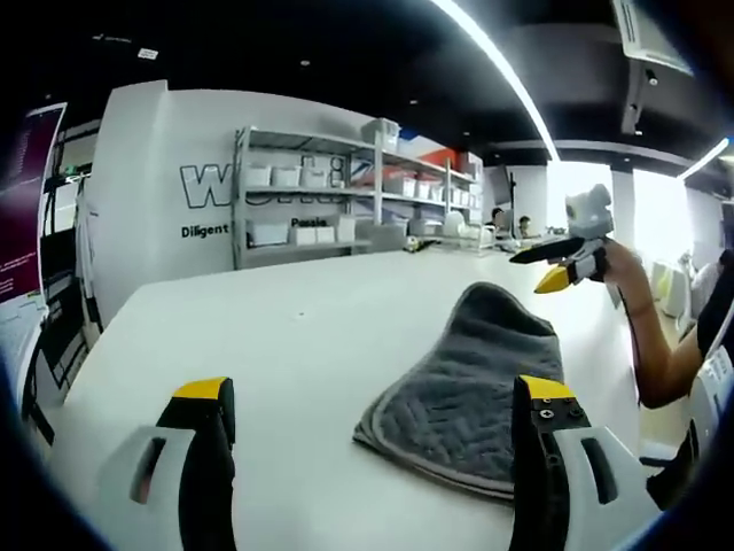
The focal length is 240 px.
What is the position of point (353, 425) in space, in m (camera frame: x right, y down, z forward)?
(-0.017, 0.140, 0.196)

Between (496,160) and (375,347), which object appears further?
(496,160)

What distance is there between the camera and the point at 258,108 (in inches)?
83.29

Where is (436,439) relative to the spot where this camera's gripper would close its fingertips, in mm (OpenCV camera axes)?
(57, 87, 41)

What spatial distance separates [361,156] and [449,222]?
7.095ft

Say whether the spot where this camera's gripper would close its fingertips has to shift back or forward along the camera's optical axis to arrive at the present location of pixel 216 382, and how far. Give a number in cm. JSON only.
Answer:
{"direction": "back", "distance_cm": 3.7}

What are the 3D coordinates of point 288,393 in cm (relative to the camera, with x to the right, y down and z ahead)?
(-9.3, 13.1, 23.7)

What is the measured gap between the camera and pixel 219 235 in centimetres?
216.8

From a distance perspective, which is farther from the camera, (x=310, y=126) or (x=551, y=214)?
(x=551, y=214)

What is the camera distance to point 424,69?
2019mm

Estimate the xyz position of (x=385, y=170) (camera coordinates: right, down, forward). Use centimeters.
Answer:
(22.4, -166.9, 364.4)

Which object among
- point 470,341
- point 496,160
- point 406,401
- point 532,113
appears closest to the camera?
point 406,401

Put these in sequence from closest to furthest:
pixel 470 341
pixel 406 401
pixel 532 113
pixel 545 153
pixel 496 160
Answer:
1. pixel 406 401
2. pixel 470 341
3. pixel 532 113
4. pixel 545 153
5. pixel 496 160

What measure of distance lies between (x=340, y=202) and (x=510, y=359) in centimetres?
310.8

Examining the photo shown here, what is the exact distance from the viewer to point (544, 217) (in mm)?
4688

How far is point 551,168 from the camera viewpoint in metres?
4.30

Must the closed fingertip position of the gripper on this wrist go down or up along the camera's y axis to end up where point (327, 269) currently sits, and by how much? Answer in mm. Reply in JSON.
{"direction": "up", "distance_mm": 73}

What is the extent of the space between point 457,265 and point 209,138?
8.709 ft

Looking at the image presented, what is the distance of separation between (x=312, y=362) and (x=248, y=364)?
0.09 m

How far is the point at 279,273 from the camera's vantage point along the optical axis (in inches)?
33.68

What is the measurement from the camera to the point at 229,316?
441 mm

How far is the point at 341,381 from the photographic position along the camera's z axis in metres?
0.27

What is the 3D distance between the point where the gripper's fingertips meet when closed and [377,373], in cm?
17.4

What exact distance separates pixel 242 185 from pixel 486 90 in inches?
128.20

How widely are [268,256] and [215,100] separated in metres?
1.97

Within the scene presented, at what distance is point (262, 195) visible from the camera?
2.41 meters

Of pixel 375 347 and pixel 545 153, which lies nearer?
pixel 375 347
